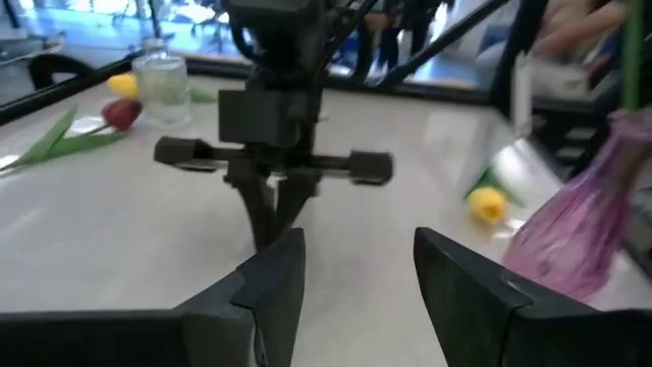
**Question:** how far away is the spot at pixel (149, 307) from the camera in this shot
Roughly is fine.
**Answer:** Roughly 23 centimetres.

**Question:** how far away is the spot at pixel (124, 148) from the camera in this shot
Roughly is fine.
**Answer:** Roughly 40 centimetres.

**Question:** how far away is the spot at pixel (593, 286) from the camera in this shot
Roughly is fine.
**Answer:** Roughly 24 centimetres.

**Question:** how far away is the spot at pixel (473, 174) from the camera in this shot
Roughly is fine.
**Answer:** Roughly 43 centimetres.

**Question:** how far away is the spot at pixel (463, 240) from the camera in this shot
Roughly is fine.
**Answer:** Roughly 33 centimetres.

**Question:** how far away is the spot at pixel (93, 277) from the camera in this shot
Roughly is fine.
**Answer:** Roughly 25 centimetres.

